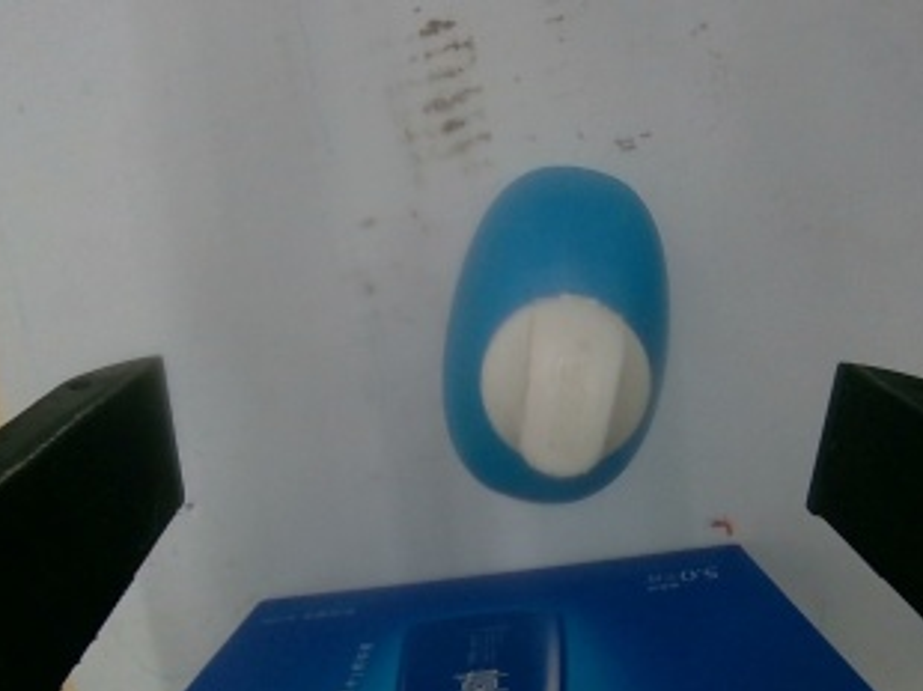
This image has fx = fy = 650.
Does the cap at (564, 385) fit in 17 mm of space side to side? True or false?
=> false
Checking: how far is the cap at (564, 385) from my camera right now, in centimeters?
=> approx. 11.8 cm
